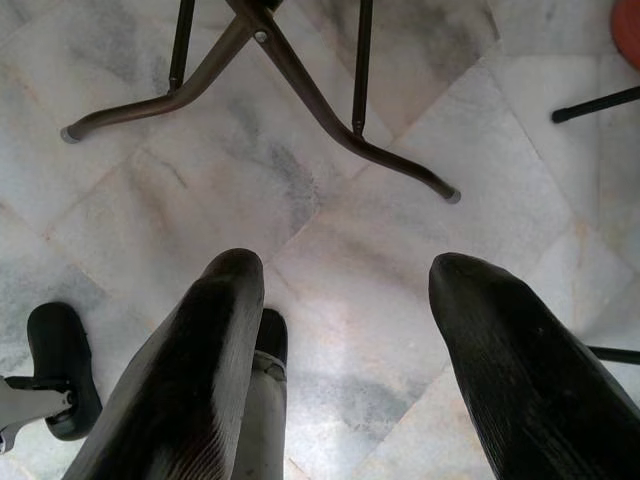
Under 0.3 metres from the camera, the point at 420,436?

No

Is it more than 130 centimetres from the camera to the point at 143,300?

No

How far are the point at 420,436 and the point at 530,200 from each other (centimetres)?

45.1 centimetres

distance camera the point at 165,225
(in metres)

0.638 metres

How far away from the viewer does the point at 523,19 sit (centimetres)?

77.9 centimetres

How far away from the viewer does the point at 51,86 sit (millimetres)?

647 millimetres

